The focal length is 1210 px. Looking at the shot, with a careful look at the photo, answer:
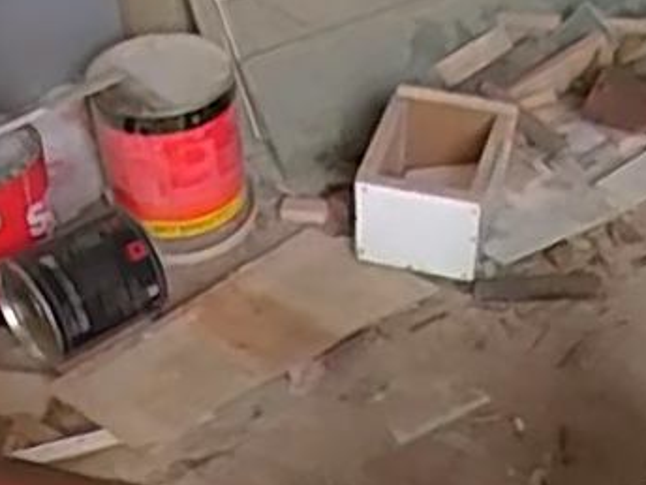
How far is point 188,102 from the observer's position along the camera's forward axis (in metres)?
1.240

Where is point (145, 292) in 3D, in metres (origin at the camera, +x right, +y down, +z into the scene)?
(-0.169, 0.048, 1.158)

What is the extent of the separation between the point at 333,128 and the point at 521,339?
0.372 m

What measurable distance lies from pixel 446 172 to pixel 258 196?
217mm

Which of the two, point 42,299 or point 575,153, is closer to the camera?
point 42,299

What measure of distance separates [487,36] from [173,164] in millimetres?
460

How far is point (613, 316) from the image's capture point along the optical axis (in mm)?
1174

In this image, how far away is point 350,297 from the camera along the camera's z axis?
3.908 ft

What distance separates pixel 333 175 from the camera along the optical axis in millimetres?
1353

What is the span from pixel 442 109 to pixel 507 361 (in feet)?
0.908

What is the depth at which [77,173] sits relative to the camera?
56.14 inches

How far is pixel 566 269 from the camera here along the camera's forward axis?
4.045 ft

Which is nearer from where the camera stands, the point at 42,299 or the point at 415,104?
the point at 42,299

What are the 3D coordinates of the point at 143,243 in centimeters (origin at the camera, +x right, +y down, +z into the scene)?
(-16.8, 0.1, 114.2)

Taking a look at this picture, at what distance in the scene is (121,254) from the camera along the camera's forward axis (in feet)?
3.751

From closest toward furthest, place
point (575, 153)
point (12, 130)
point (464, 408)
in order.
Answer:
point (464, 408)
point (12, 130)
point (575, 153)

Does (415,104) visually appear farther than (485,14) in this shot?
No

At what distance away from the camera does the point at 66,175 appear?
142.4cm

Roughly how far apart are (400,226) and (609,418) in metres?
0.286

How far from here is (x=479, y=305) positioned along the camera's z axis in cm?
118.9

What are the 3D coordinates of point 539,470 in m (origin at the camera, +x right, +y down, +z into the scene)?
(0.182, 0.191, 1.003)

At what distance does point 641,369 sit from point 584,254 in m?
0.185

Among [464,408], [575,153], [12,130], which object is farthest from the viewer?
[575,153]
